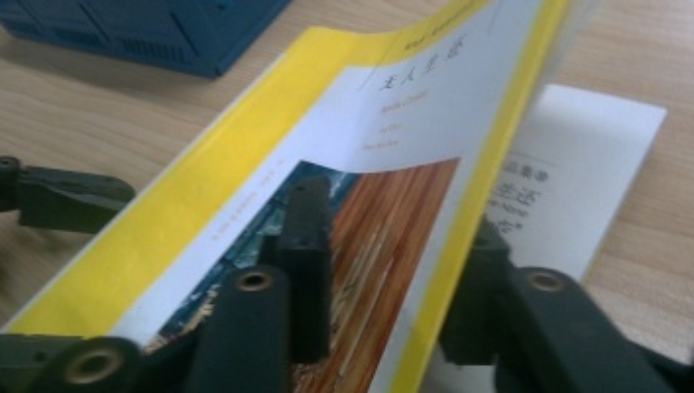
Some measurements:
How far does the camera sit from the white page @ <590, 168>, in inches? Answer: 5.2
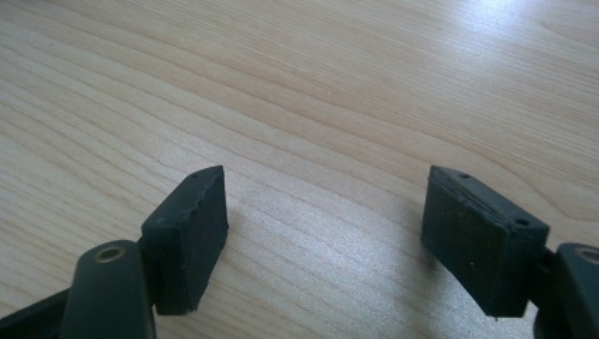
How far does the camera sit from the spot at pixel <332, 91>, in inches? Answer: 5.4
